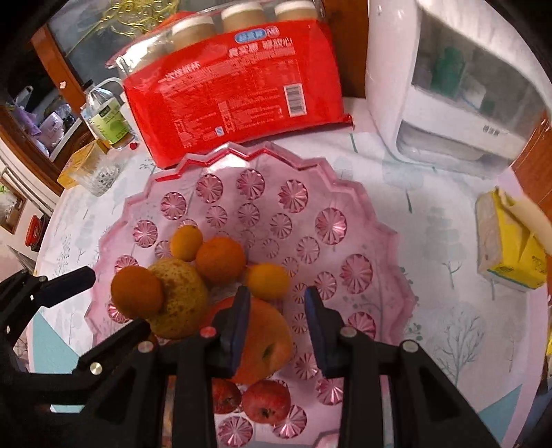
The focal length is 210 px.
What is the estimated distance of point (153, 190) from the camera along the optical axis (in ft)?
0.615

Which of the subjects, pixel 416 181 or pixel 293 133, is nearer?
pixel 416 181

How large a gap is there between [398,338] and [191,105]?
301 mm

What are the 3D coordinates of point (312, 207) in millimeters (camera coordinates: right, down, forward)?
(30, -25, 176)

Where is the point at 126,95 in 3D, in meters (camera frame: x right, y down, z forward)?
(-0.202, -0.190, 0.177)

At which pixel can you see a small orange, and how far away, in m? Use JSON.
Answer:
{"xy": [267, 281], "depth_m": 0.168}

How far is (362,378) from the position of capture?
53mm

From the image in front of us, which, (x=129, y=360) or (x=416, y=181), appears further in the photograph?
(x=416, y=181)

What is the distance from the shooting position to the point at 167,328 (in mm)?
136

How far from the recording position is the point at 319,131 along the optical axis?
272 millimetres

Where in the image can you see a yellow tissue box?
[507,248]

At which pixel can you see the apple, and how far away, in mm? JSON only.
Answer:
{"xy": [265, 344], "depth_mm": 124}

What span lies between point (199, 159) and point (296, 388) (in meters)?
0.218

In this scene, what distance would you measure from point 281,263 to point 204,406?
15.5 cm

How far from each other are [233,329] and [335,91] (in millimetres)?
283

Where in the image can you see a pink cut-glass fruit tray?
(345, 220)

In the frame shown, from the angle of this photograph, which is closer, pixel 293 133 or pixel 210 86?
pixel 210 86

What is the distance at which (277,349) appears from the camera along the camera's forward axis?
13.0 centimetres

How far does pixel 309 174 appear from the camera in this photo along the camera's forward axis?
16.7cm

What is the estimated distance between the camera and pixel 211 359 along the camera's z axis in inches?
2.67

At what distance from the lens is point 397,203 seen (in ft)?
0.693
